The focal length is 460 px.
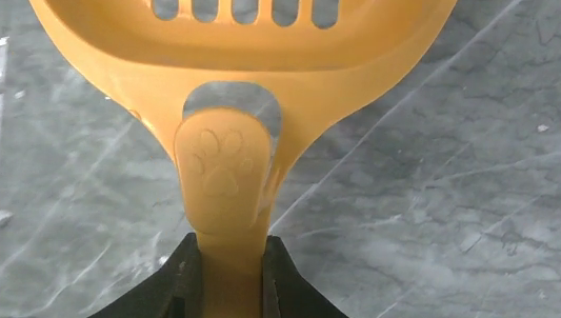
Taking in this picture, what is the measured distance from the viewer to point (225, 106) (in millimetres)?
108

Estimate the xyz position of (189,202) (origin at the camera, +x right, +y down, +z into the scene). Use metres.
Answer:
(-0.022, 0.011, 0.110)

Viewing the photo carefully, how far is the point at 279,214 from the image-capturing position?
0.669ft

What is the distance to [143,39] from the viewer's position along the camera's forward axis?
4.90 inches

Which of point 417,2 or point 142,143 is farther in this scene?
point 142,143

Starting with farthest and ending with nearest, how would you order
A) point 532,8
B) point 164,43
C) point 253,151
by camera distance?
point 532,8, point 164,43, point 253,151

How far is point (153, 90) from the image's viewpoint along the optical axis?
0.368 feet

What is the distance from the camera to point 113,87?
113mm

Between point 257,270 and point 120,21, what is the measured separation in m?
0.077

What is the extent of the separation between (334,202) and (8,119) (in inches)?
5.58

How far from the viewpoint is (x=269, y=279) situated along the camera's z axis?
10.4 centimetres

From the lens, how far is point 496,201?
0.203 metres

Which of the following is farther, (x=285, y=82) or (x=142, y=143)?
(x=142, y=143)

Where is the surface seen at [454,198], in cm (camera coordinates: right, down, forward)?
(7.5, 1.7, 20.2)

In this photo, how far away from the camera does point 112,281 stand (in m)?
0.219

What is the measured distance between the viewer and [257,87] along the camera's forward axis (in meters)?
0.113

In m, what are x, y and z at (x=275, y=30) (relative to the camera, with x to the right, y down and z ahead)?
(-0.002, -0.036, 0.132)

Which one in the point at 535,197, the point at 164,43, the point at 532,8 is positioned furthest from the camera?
the point at 535,197

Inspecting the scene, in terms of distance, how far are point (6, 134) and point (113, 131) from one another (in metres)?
0.046

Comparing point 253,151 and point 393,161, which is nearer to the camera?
point 253,151

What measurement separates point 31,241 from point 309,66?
16.9 cm

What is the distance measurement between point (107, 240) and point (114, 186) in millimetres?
30

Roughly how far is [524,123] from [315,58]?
4.45 inches
